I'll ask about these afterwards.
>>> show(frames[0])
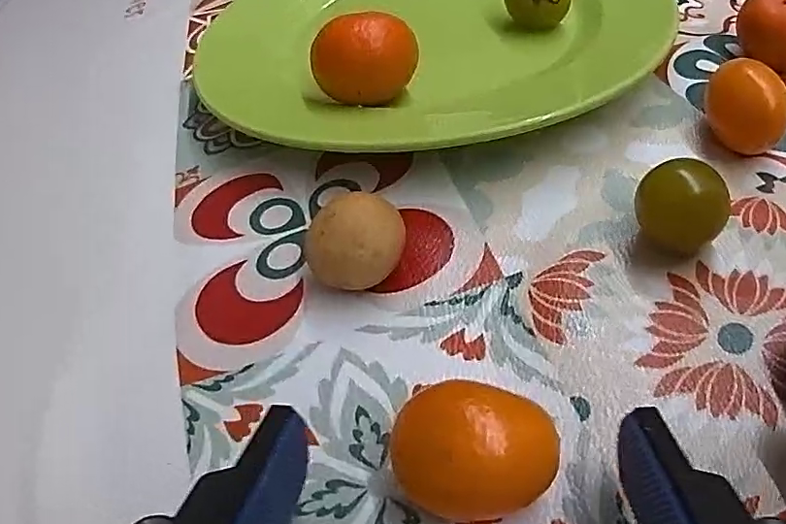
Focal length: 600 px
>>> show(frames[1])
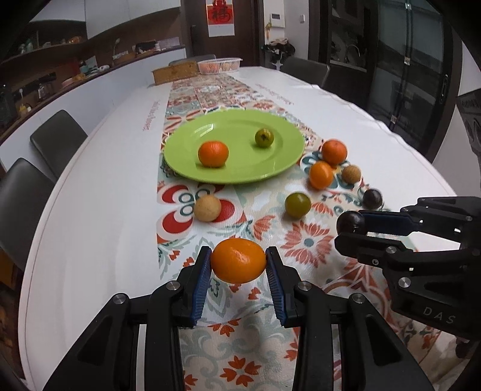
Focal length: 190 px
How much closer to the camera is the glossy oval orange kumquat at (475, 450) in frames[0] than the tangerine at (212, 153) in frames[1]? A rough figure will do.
11 cm
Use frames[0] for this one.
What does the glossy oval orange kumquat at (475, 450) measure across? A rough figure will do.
4 cm
